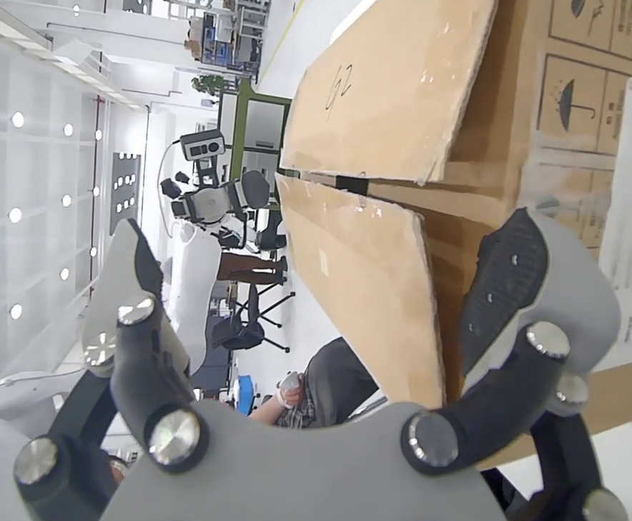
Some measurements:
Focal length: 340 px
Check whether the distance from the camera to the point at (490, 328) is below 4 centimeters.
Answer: nope
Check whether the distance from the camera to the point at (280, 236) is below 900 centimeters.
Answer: yep
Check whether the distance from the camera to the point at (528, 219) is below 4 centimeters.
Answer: nope
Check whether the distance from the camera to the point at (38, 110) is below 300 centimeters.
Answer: nope
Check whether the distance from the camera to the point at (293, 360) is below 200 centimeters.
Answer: nope
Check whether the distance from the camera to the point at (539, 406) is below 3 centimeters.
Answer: nope
